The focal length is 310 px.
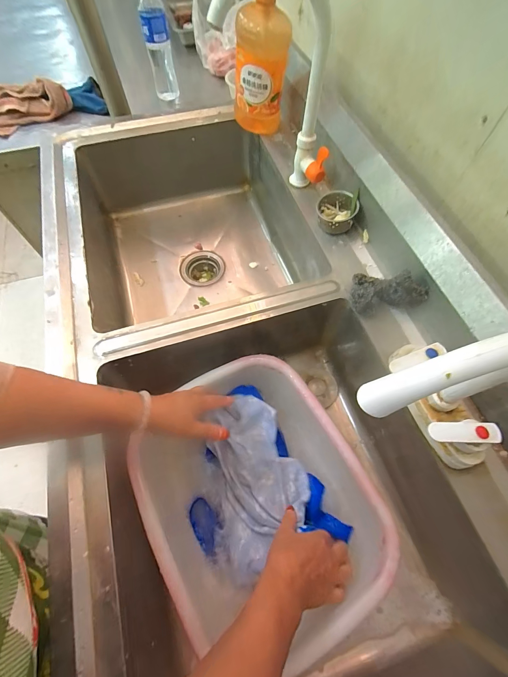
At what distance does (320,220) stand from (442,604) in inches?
26.07

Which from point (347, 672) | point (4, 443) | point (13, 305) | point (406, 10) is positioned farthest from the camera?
point (13, 305)

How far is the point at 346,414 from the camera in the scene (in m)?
0.616

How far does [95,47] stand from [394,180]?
2.256 feet

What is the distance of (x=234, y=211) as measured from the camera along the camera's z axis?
87.7 centimetres

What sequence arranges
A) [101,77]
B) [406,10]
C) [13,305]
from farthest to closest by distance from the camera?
[13,305], [101,77], [406,10]

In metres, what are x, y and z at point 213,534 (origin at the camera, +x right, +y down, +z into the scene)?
(-0.066, 0.317, 0.500)

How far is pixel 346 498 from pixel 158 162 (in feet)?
2.822

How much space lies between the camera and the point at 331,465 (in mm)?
551

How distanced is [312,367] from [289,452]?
182 mm

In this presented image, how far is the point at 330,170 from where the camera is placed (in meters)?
0.609

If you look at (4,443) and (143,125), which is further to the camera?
(143,125)

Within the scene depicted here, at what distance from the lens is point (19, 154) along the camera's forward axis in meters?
0.762

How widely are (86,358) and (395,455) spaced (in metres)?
0.524

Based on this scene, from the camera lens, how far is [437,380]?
191 mm

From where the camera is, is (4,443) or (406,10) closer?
(4,443)

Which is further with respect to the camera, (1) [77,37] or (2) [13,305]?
(2) [13,305]

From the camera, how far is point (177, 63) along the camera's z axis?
103.1 cm

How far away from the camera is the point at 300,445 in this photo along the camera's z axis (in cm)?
57.4

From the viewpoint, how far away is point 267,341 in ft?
2.228

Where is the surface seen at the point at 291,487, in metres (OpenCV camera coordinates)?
(0.063, 0.248, 0.513)

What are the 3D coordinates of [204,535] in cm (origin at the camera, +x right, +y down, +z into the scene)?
(-8.1, 32.1, 50.2)

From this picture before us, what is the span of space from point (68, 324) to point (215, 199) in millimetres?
584
